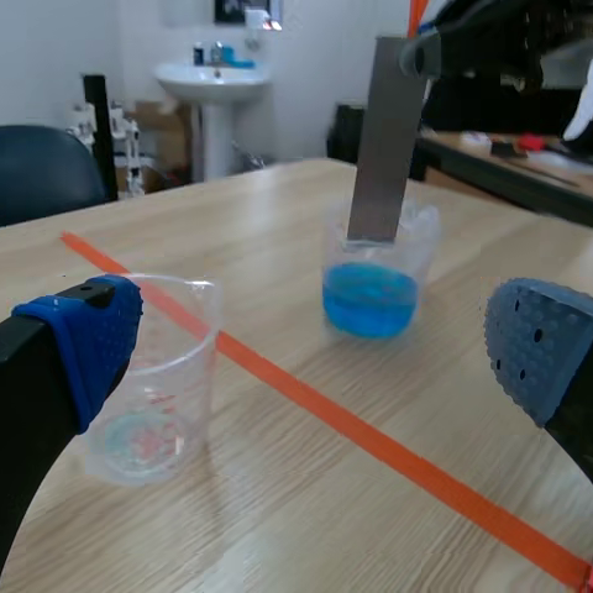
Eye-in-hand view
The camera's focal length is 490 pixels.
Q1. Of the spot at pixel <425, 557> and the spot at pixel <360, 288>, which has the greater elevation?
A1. The spot at pixel <360, 288>

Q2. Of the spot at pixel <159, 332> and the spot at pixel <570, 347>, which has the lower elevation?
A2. The spot at pixel <159, 332>

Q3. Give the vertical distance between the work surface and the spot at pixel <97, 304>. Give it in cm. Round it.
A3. 16 centimeters

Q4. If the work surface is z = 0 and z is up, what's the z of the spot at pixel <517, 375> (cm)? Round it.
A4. 15 centimeters

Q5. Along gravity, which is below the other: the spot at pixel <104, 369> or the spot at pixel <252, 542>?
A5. The spot at pixel <252, 542>

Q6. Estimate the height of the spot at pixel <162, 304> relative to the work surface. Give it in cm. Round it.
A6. 8 centimeters

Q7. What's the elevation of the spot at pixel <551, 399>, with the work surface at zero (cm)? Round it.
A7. 16 centimeters

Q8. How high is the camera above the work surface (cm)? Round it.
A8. 22 centimeters

